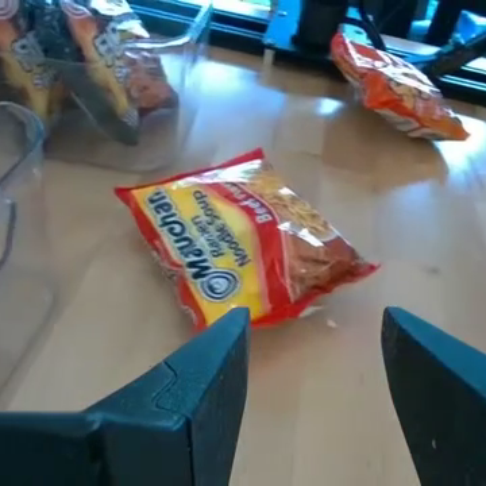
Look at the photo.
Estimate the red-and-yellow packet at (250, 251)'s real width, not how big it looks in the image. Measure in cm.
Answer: 10 centimetres
